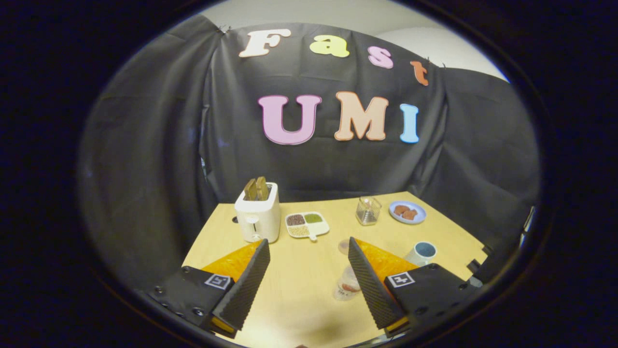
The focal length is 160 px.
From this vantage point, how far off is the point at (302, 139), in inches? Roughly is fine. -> Somewhere near 30 inches.
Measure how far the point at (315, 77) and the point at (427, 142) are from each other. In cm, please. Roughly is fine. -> Roughly 90 centimeters in a straight line.
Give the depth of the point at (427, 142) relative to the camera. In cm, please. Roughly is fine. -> 91 centimeters or so.
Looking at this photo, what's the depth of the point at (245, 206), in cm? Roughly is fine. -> Roughly 43 centimeters from the viewpoint.
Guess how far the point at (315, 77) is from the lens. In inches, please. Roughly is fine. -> Depth: 26 inches.
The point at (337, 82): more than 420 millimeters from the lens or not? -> Yes
